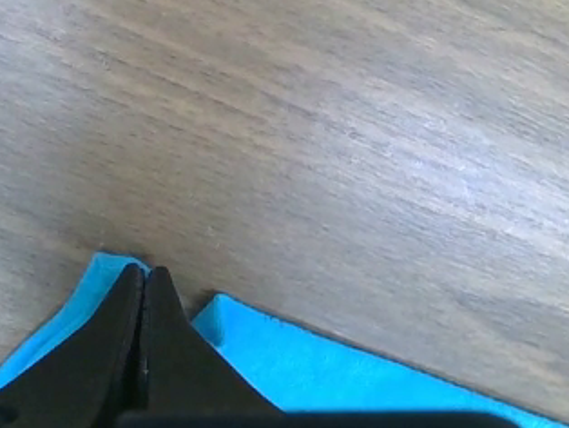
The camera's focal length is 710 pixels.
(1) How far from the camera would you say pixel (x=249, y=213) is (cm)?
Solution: 15.3 cm
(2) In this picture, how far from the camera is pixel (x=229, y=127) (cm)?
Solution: 14.7 cm
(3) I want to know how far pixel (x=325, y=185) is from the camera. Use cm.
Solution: 15.4 cm
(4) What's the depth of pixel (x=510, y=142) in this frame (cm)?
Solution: 15.9 cm
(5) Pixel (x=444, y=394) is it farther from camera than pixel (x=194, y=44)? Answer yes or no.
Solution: yes
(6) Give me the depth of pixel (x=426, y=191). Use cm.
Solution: 15.9 cm
